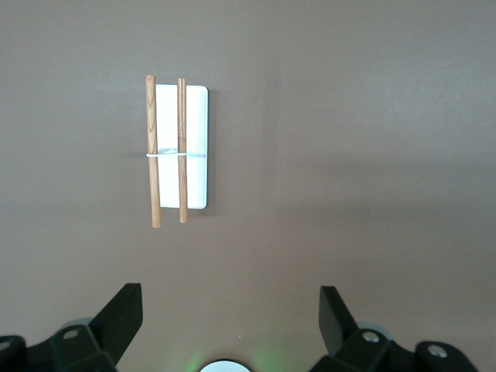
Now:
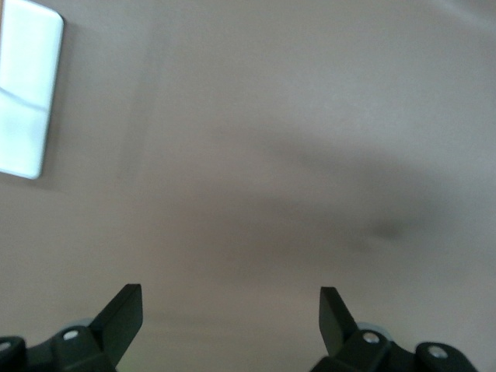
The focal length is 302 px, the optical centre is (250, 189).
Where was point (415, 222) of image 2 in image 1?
out of view
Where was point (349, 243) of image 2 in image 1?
[481, 209]
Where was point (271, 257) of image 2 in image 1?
[404, 238]
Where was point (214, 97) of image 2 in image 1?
[322, 111]
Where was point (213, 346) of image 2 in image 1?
hidden
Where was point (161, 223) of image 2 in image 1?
[300, 225]
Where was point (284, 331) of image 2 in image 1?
[436, 311]
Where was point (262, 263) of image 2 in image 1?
[396, 245]
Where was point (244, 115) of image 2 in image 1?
[350, 118]
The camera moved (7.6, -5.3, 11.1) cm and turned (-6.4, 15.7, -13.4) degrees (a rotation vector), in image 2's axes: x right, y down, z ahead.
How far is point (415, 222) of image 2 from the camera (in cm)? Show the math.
Match in image 1: out of view, so can't triangulate
Depth ≈ 61.4 cm
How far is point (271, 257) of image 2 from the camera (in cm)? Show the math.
Match in image 1: (404, 238)
Lens distortion: small
Without the rotation = (404, 238) rotated by (6.4, -15.7, 13.4) degrees = (300, 223)
Shift in y = 223 - 257 = -34 px
Pixels from centre = 223 - 189 = 34 px
Depth = (focal length * move down - pixels from centre * move ahead) / shift = (302 * (-5.3) - 34 * 11.1) / (-34) = (-1600.6 - 377.4) / (-34) = -1978 / (-34) = 58.2 cm
